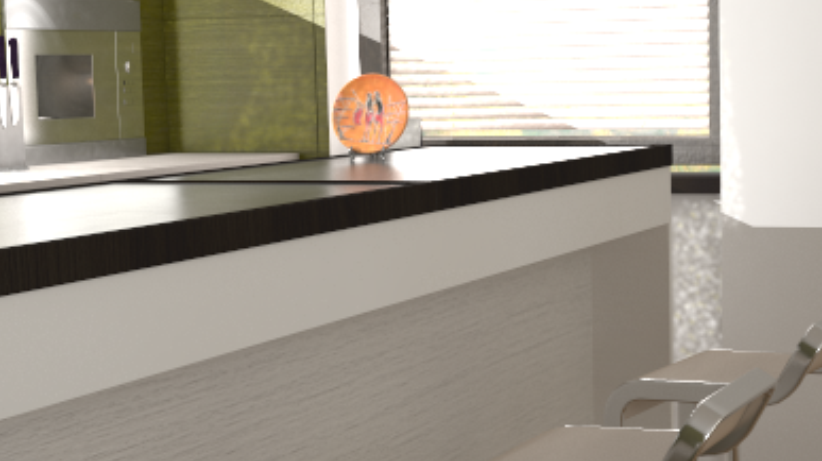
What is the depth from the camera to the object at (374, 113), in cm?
420.8
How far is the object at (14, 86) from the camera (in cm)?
488.4
